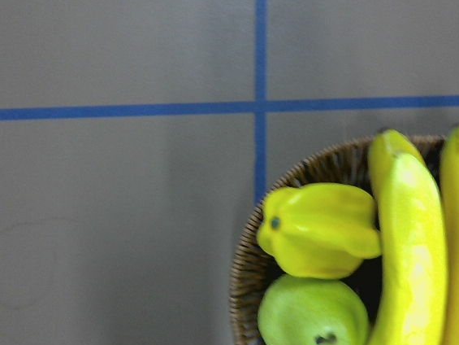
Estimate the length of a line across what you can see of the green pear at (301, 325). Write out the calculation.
Actual span: about 7.5 cm
Opposite edges: (258, 321), (368, 333)
Apparent span = sqrt((368 - 258)^2 + (333 - 321)^2) = 111 px
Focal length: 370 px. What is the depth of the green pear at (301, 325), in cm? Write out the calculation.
Distance from the camera = focal length * actual span / apparent span = 370 * 7.5 / 111 = 25.0 cm
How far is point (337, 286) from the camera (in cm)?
24.6
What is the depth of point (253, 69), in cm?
32.7
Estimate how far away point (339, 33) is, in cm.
33.0
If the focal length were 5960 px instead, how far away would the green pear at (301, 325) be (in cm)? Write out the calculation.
Distance from the camera = focal length * actual span / apparent span = 5960 * 7.5 / 111 = 402.7 cm
